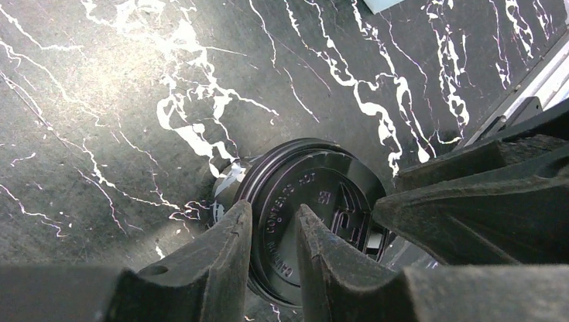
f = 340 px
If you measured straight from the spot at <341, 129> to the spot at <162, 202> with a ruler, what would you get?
about 0.161 metres

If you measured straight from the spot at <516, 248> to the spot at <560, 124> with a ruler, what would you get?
about 0.049 metres

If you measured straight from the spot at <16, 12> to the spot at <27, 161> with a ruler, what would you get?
about 0.083 metres

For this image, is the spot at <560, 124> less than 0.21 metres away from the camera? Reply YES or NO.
YES

